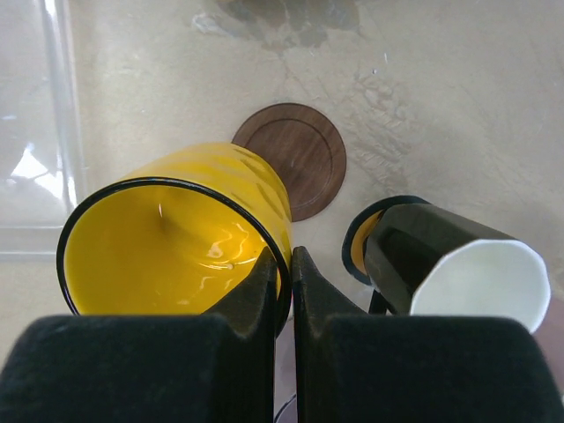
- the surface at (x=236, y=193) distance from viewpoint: 12.5 centimetres
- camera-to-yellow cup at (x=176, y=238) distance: 18.9 centimetres
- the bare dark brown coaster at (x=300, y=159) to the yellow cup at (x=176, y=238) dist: 11.5 centimetres
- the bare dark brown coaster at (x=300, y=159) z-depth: 26.2 centimetres
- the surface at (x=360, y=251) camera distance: 29.5 centimetres
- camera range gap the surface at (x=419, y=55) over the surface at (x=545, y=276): 7.1 centimetres
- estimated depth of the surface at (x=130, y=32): 22.8 centimetres
